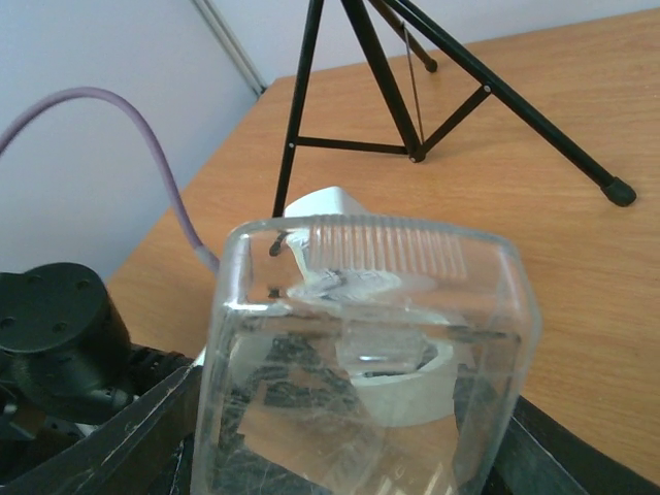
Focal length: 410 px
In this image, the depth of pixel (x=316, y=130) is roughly 696mm.
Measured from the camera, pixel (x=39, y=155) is 666mm away.
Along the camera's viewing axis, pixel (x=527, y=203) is 404mm out.
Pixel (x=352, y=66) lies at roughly 783mm from the camera.
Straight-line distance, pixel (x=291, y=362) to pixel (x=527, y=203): 403mm.
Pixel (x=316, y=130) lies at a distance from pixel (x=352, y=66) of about 185mm.
